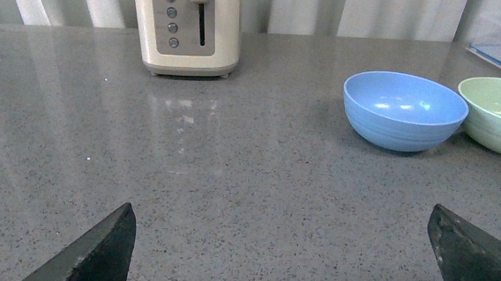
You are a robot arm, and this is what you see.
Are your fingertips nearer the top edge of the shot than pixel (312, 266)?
Yes

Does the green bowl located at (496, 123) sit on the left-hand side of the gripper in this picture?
No

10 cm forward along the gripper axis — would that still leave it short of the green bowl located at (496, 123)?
Yes

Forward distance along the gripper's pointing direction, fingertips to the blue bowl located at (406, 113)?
32.0 cm

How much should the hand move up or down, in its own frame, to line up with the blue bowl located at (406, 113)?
Down: 11.8 cm

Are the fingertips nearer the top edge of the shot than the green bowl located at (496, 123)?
No

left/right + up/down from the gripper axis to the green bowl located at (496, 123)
Right: 25.5 cm; down: 9.7 cm

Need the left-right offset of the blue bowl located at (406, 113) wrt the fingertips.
Right: 19.2 cm

